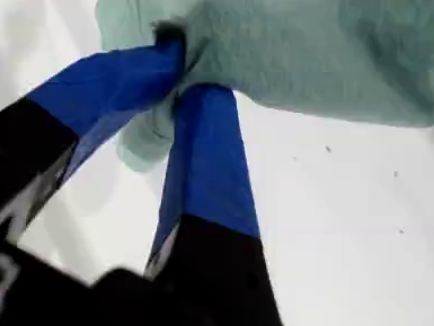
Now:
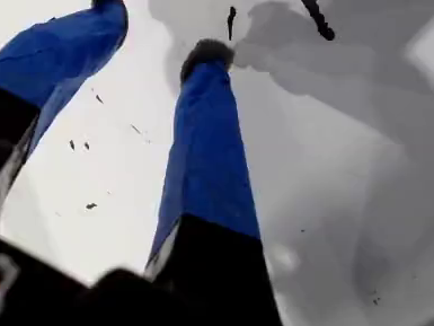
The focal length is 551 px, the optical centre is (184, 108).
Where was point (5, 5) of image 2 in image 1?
[311, 315]
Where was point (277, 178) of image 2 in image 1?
out of view
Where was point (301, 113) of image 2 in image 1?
out of view
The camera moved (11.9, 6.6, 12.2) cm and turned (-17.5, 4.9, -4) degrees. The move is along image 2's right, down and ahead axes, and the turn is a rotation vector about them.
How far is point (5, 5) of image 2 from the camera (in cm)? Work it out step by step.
Same point in image 1: (311, 315)
Lens distortion: small
With the camera's turn undone = (311, 315) rotated by (17.5, -4.9, 4) degrees = (248, 142)
Parallax in x = 248 − 5 = 243 px
Pixels from centre = 248 − 184 = 64 px
Depth = (focal length × move right − pixels from centre × move ahead) ÷ parallax = (551 × 11.9 − 64 × 12.2) ÷ 243 = (6556.9 − 780.8) ÷ 243 = 5776.1 ÷ 243 = 23.8 cm
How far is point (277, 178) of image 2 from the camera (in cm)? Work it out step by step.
Same point in image 1: out of view, so can't triangulate
Depth ≈ 16.9 cm
